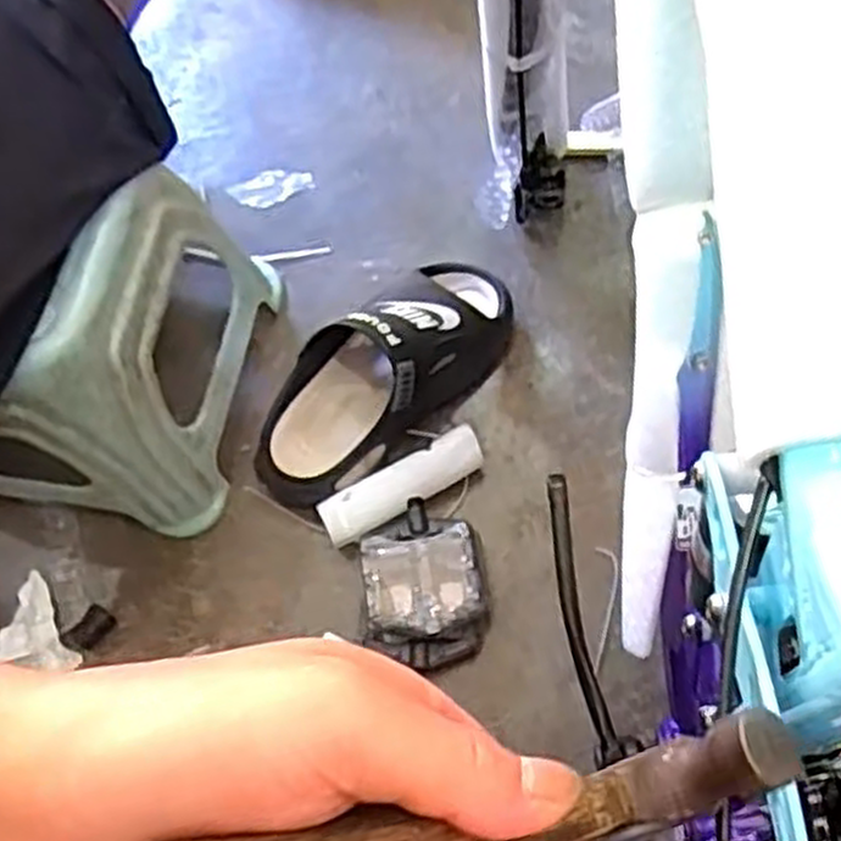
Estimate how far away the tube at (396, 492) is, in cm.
79.5
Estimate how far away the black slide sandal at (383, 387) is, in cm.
79.9
